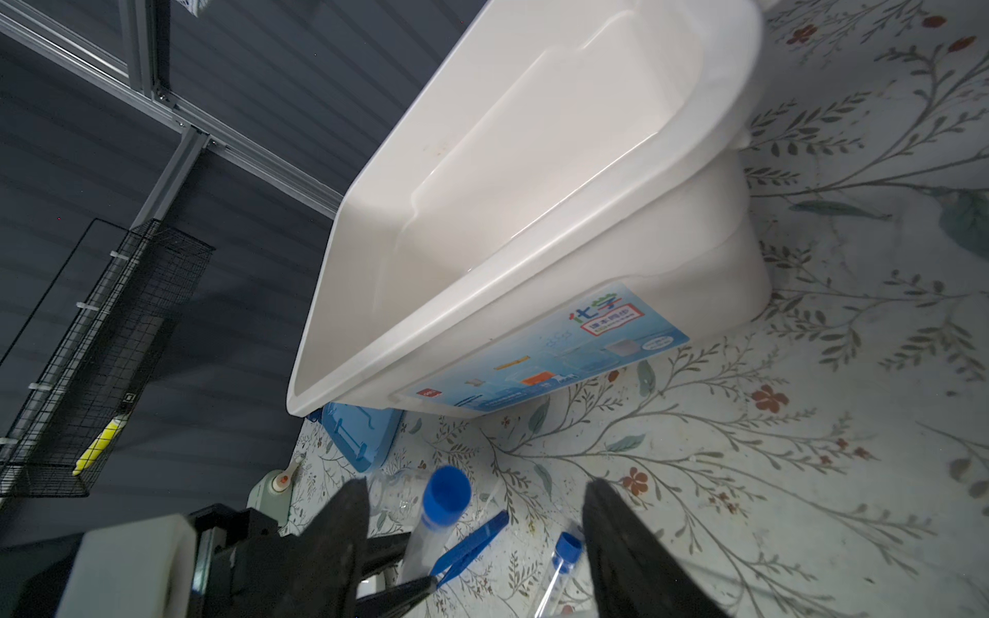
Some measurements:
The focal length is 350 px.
Input: lateral/vertical alignment correction for the test tube at pixel (568, 550)
In centimeters, please. Round it. Don't use digits.
Output: right seven centimetres, then down sixteen centimetres
Input: lateral/vertical alignment correction for the white bin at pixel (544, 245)
In centimeters, please. Round it. Don't use digits.
Output: right two centimetres, then up five centimetres
Input: If the end effector travels 3 centimetres straight along where it's pointed, does it stop short of the white bin? (Y/N)
Output: Y
Input: Forward distance along the tool axis, fingertips to the test tube at pixel (568, 550)? In centimeters, please. Round it. Don't use digits.
Output: eight centimetres
